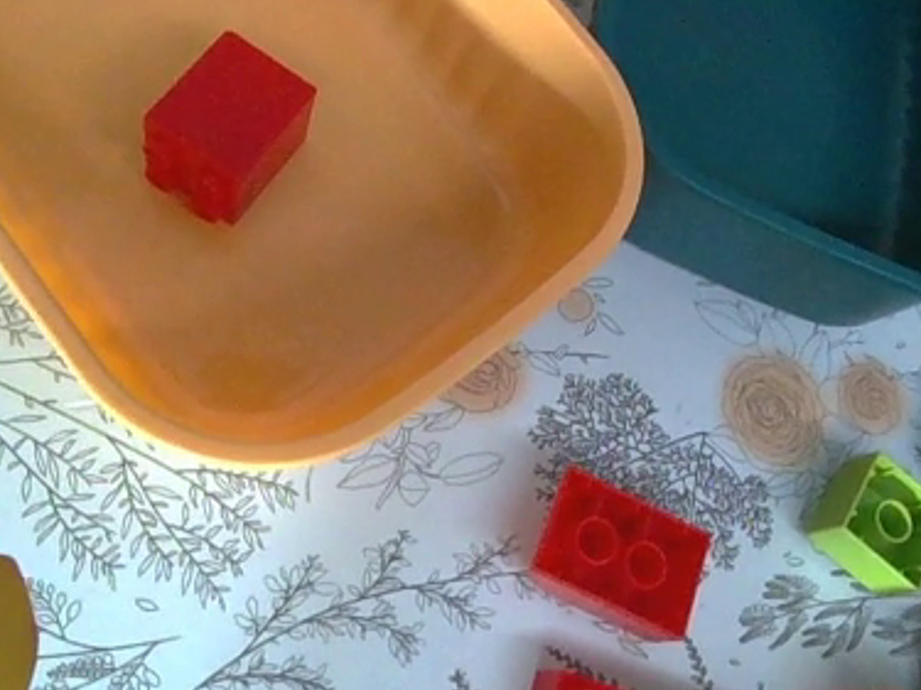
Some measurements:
Query: Which item is bigger in physical size, the long red lego at (617, 556) or the dark teal bin at (819, 20)?
Result: The dark teal bin.
Query: Across the image, toward the small red plastic brick at (229, 121), which way does the long red lego at (617, 556) need to go? Left or right?
Result: Left.
Query: To get to the long red lego at (617, 556), must the dark teal bin at (819, 20) move right or left in the picture?
Result: Left.
Query: In image coordinates, must the long red lego at (617, 556) move up or down to reach the small red plastic brick at (229, 121)?
Result: Up.
Query: To get to the long red lego at (617, 556), what vertical direction in the photo does the dark teal bin at (819, 20) need to move in?
Result: Down.
Query: Suppose the long red lego at (617, 556) doesn't move. Would the dark teal bin at (819, 20) have to travel farther from the camera or closer to the camera to reach it?
Result: Closer.
Query: With respect to the small red plastic brick at (229, 121), where is the dark teal bin at (819, 20) in depth from the camera: closer or farther?
Result: Farther.
